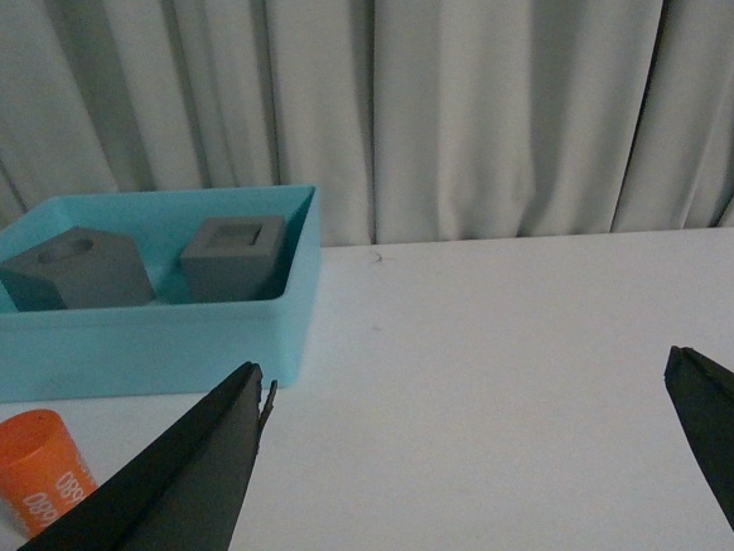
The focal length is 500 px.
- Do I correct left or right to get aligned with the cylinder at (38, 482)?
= left
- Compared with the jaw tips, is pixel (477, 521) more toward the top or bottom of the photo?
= bottom
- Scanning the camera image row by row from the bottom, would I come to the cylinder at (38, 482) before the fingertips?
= yes
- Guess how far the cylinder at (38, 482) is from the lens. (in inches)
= 12
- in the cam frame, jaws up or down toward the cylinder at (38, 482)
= down
